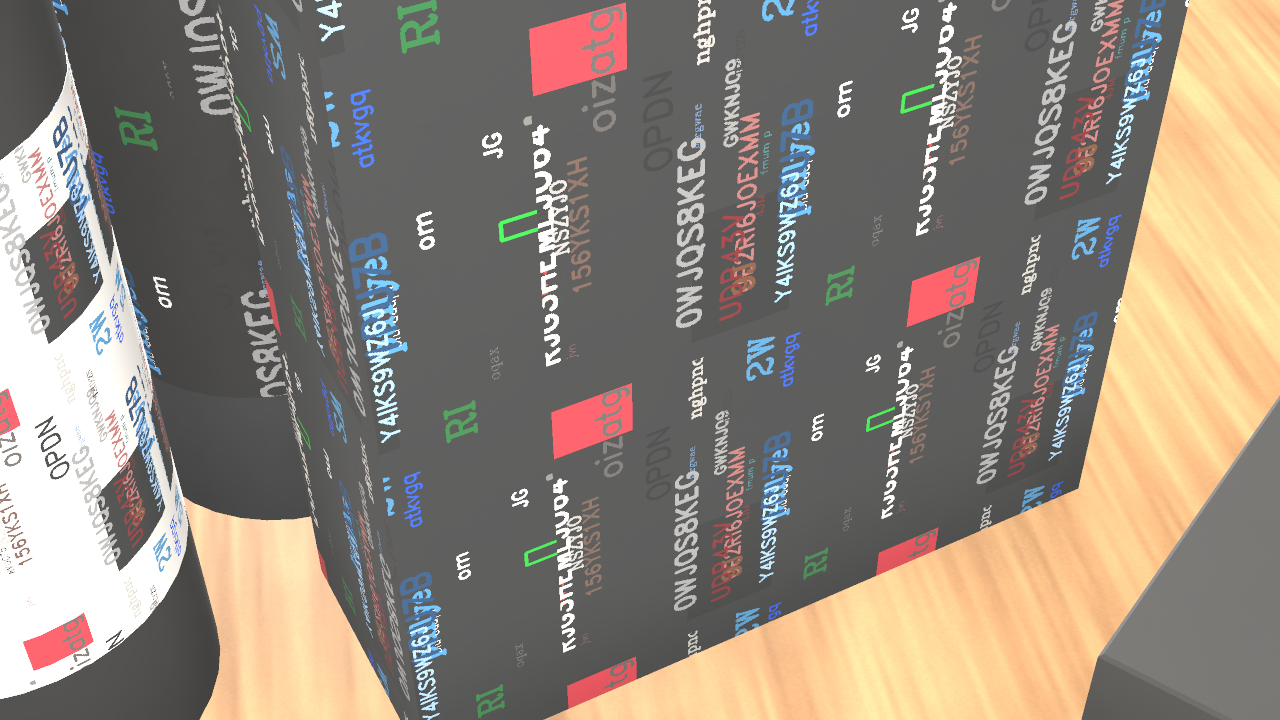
The camera depth at the surface at (544, 298) is 30 cm.
Taking depth into account, the surface at (1125, 265) and the surface at (685, 463) are 11 cm apart.
The real-world distance between the surface at (484, 601) and the surface at (443, 199) is approximately 10 cm.
Between the surface at (544, 298) and the surface at (517, 36), the distance is 5 cm.
The surface at (685, 463) is at a depth of 34 cm.
The surface at (517, 36) appears at a camera distance of 26 cm.
In camera coordinates, the surface at (1125, 265) has a depth of 37 cm.
By my estimate, the surface at (578, 688) is 37 cm from the camera.
